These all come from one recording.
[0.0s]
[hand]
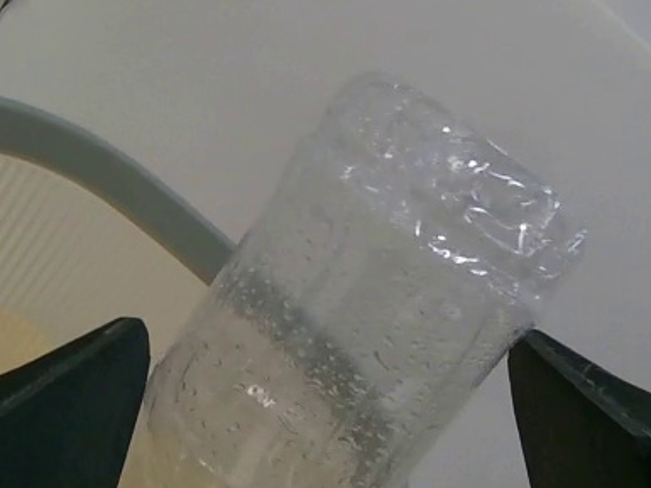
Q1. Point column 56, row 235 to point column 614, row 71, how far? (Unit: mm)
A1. 377 mm

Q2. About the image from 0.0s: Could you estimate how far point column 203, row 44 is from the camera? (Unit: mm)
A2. 526 mm

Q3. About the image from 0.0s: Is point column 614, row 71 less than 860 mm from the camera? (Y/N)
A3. Y

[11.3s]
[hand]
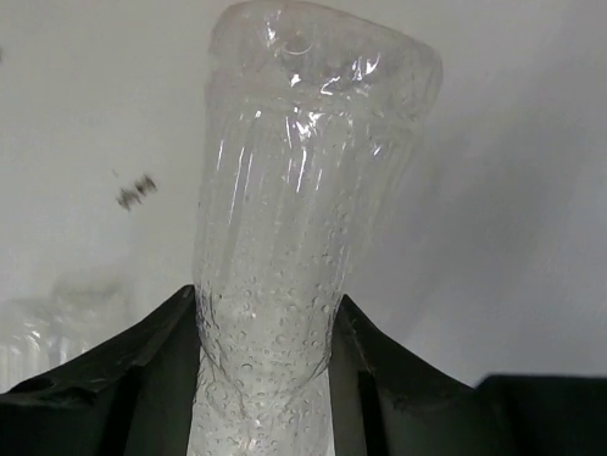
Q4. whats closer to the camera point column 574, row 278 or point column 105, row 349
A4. point column 105, row 349

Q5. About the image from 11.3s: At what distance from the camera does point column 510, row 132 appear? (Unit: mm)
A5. 282 mm

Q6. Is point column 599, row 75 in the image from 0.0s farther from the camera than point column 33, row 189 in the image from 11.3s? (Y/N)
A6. Y

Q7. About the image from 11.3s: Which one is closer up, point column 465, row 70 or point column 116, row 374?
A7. point column 116, row 374

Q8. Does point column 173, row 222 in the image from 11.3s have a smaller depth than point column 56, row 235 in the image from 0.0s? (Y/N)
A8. Y

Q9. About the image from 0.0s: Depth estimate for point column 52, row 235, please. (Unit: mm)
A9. 360 mm

